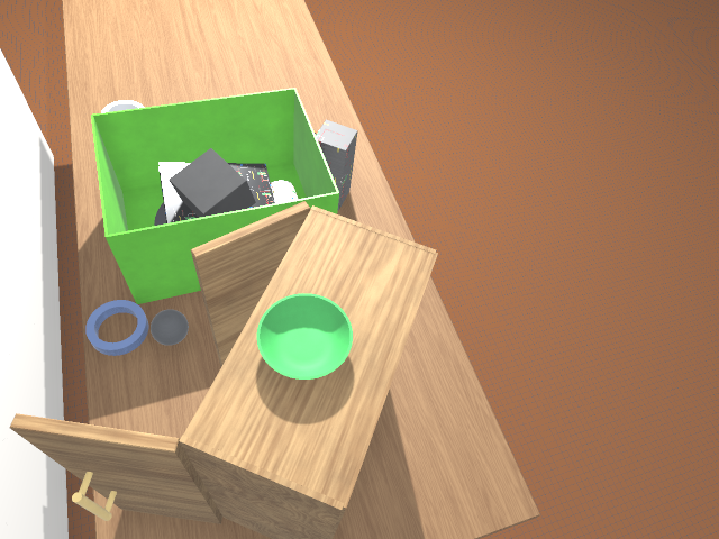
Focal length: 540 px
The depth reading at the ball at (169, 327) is 0.978 m.
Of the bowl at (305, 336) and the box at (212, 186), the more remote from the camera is the box.
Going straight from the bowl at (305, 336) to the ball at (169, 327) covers 0.476 m.
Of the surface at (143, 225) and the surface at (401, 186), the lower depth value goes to the surface at (143, 225).
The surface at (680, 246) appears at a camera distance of 2.155 m.
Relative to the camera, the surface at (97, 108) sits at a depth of 1.350 m.
